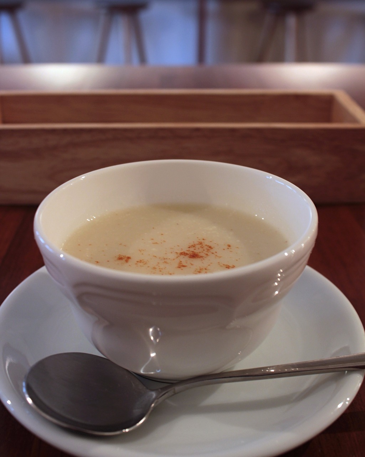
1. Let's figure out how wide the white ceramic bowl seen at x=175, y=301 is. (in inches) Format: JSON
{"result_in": 4}
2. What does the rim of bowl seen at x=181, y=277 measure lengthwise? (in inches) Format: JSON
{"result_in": 4}
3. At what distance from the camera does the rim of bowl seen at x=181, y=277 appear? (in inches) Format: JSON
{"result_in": 11}
